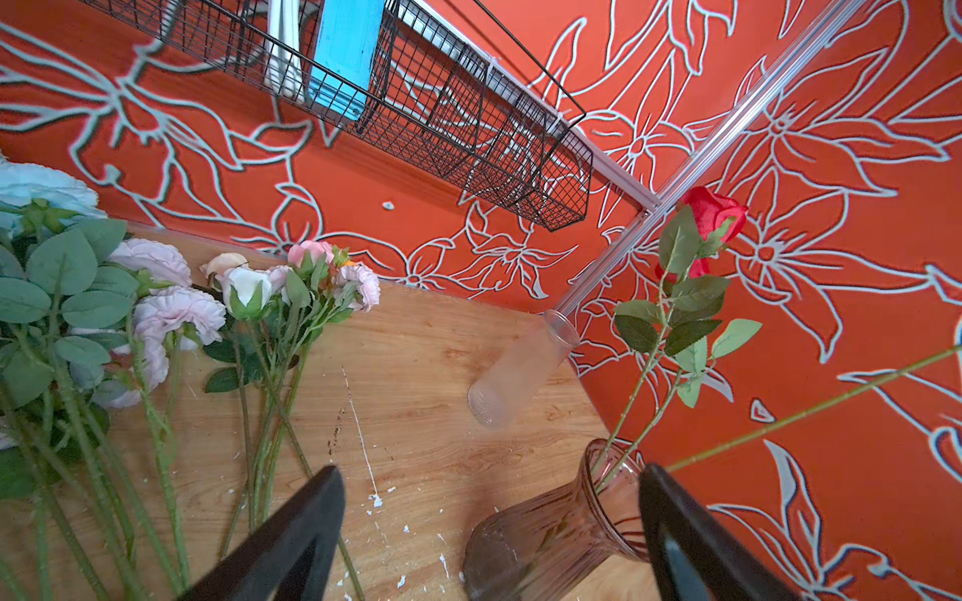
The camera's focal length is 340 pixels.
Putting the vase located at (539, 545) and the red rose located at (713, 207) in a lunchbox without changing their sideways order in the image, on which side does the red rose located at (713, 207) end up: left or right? right
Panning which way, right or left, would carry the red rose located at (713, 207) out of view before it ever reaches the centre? left
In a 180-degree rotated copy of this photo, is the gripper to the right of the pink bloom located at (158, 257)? no
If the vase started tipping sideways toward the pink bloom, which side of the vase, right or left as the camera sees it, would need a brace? left
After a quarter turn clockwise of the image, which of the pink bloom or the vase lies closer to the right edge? the pink bloom
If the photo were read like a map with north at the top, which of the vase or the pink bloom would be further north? the pink bloom
